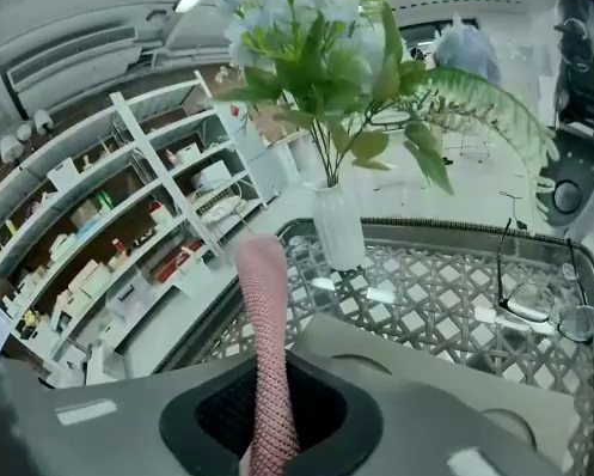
Between the spot at column 292, row 227 and the white vase at column 340, row 225, the one closer to the camera is the white vase at column 340, row 225.
The range from the camera to the shelves at column 122, row 230 is 1.54 m.
Relative to the camera, the spot at column 200, row 164 is deeper than the spot at column 367, row 209 by 0.60 m.
Between the spot at column 258, row 163 and the spot at column 214, row 242, the greater distance from the camera belongs to the spot at column 258, row 163.
From the look of it, the spot at column 261, row 189 is 2.51 m from the camera.
